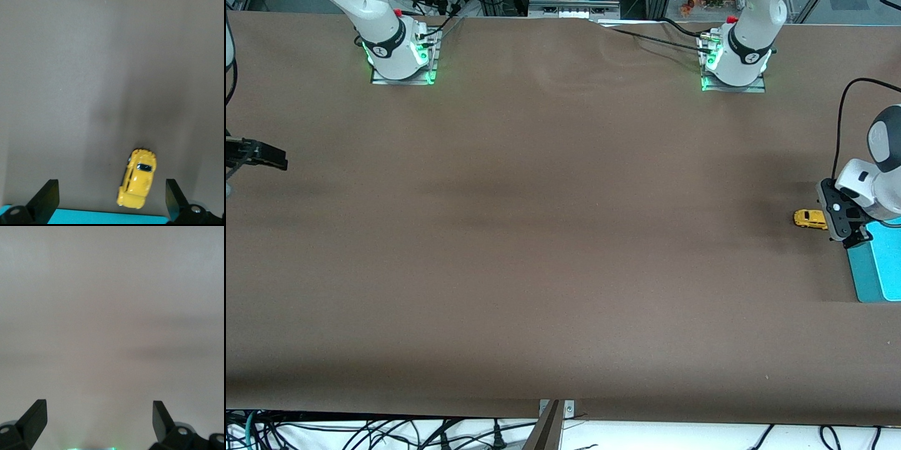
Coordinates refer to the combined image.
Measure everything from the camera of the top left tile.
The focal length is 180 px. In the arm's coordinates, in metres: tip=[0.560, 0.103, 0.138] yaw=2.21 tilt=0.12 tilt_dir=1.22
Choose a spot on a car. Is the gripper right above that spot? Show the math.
Car: pixel (137, 178)
Spot straight below the gripper: (112, 139)
Error right in the image ≈ 0.035 m
Error up in the image ≈ -0.050 m
Image right, in the arm's axes = (cos(yaw), sin(yaw)) = (cos(2.21), sin(2.21)) = (-0.597, 0.803)
Image up, in the arm's axes = (-sin(yaw), cos(yaw)) = (-0.803, -0.597)
Move = error right * image right + error up * image up = 0.035 * (-0.597, 0.803) + (-0.050) * (-0.803, -0.597) = (0.019, 0.058) m
Goal = tip + move = (0.560, 0.103) + (0.019, 0.058) = (0.579, 0.161) m
Length of the move = sqrt(0.019^2 + 0.058^2) = 0.061 m
Lined up (within 0.02 m)? 0.061 >= 0.02, so no
